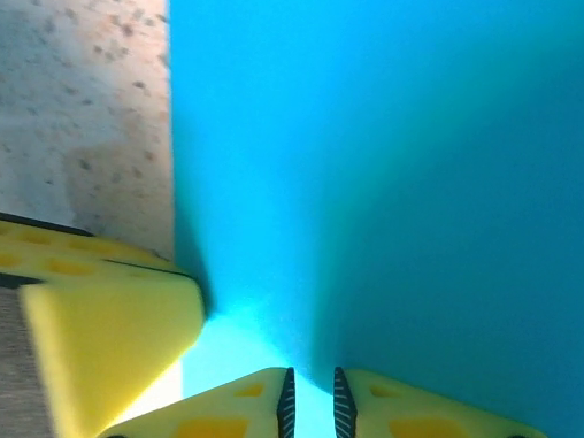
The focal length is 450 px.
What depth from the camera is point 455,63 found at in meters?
0.066

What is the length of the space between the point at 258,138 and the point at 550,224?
0.054m

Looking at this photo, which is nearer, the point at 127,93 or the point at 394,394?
the point at 394,394

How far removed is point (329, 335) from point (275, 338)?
0.049ft

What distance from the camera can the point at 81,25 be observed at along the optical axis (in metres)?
0.108

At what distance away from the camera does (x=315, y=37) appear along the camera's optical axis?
0.254 feet

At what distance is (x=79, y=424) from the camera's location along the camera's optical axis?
0.273 feet

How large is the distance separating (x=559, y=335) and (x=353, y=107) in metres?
0.050

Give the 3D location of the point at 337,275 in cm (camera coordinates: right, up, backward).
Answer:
(0.9, -1.1, -8.9)

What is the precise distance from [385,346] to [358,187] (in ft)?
0.106

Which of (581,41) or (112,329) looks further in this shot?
(112,329)

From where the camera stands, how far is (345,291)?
89mm

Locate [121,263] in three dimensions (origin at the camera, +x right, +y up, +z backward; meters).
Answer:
(-0.039, -0.010, -0.105)

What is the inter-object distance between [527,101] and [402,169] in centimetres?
2.1

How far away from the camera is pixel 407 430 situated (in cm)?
6.8

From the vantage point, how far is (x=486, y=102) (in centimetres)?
6.5

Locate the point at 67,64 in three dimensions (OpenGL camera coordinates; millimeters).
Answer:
(-57, 39, -115)

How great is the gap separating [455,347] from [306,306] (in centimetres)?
3.1

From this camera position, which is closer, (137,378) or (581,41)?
(581,41)

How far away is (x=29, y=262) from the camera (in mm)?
93

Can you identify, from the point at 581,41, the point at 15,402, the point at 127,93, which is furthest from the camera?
the point at 127,93

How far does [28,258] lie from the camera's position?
0.309ft

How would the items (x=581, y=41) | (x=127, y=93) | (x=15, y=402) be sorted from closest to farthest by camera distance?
(x=581, y=41)
(x=15, y=402)
(x=127, y=93)
